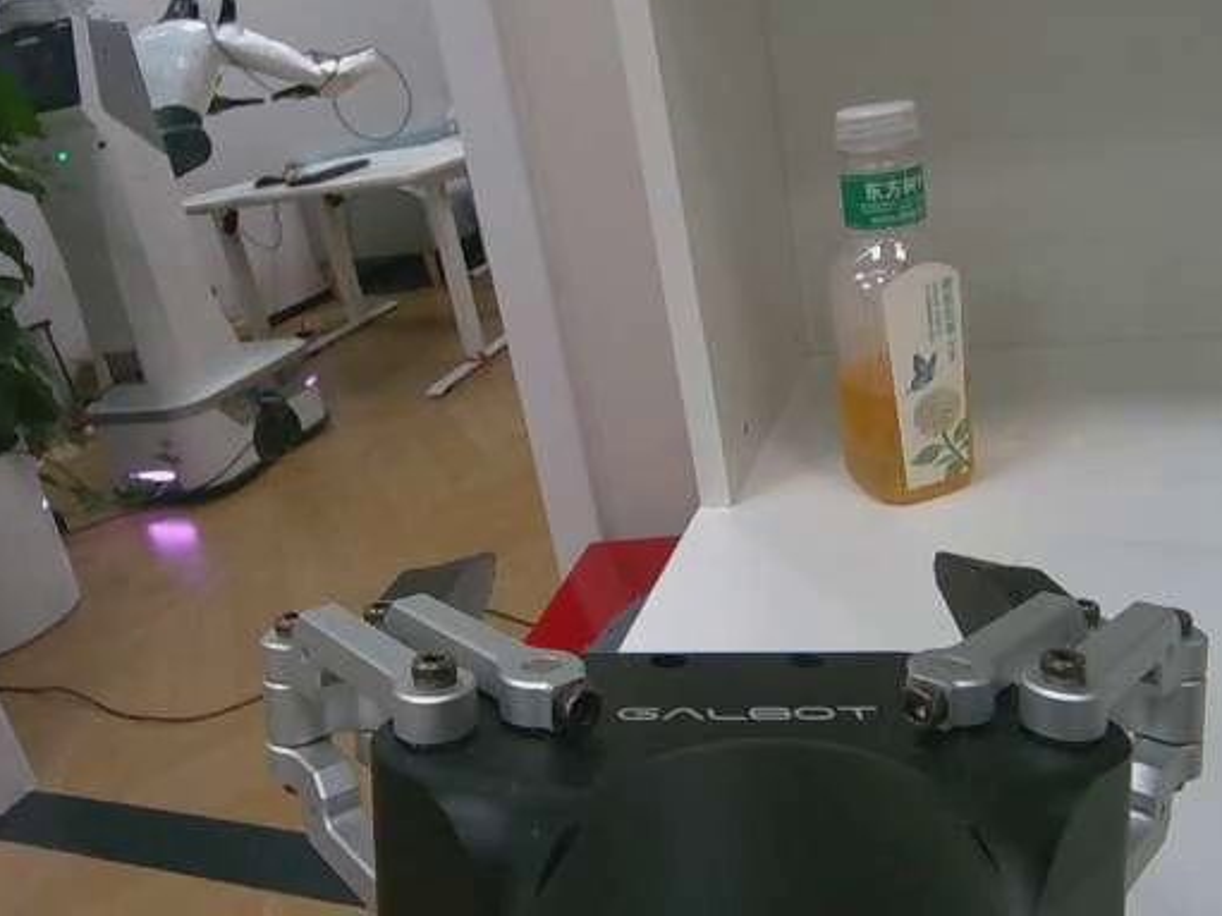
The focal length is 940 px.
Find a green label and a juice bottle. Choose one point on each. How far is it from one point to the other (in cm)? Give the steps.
Green label: at (886, 199), depth ≈ 45.7 cm
Juice bottle: at (907, 426), depth ≈ 47.8 cm
Offset in the image plane ≈ 11.3 cm
Depth offset = 47.8 - 45.7 = 2.1 cm
Distance = √(offset in the image plane² + depth offset²) = √(11.3² + 2.1²) = 11.5 cm
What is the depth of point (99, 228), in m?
2.411
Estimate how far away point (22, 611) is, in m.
2.024
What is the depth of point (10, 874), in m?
1.403
